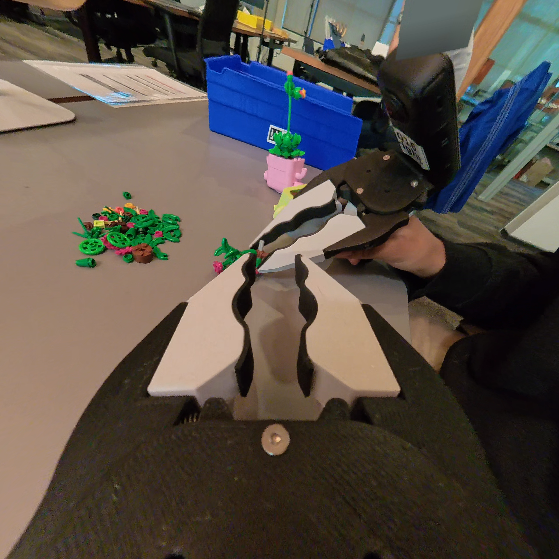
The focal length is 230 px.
Between the spot at (281, 143) and the spot at (332, 3), the nearer to the camera turns out to be the spot at (281, 143).
From the viewpoint of this photo, the spot at (213, 303) is 9 centimeters away.
Checking the spot at (66, 420) against the spot at (71, 504), the farther from the camera turns out to be the spot at (66, 420).
From the spot at (476, 78) to the spot at (66, 420) it is 665 centimeters.
